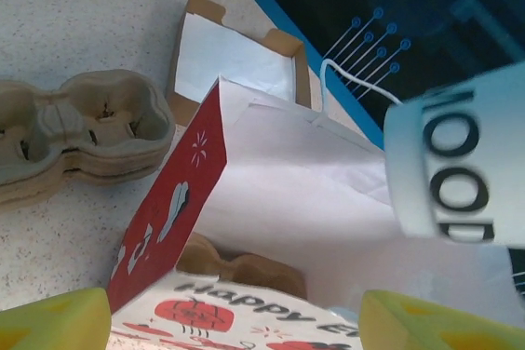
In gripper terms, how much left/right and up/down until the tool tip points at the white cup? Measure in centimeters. 7.8 cm to the right, 2.5 cm up
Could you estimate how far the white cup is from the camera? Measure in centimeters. 12.7 cm
